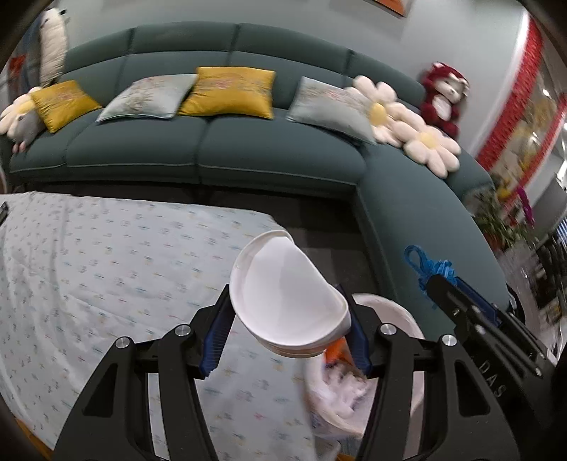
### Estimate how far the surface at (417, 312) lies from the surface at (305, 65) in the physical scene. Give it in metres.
1.367

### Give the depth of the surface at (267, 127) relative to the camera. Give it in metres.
0.835

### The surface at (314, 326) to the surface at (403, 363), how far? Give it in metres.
0.035

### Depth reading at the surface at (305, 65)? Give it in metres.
1.042

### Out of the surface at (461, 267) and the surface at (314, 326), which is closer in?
surface at (314, 326)

